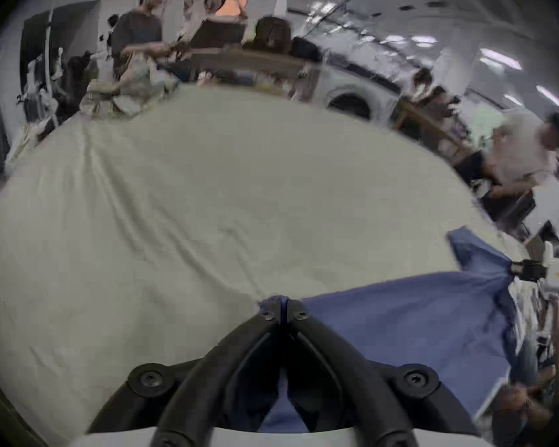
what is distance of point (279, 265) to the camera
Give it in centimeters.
22.3 cm.
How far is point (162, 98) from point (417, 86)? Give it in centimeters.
242.5 cm.
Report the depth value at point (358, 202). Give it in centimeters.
34.9 cm.
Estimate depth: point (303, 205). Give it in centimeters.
29.9 cm.
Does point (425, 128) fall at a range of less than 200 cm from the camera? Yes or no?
Yes.
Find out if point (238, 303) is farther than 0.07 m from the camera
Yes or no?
Yes.
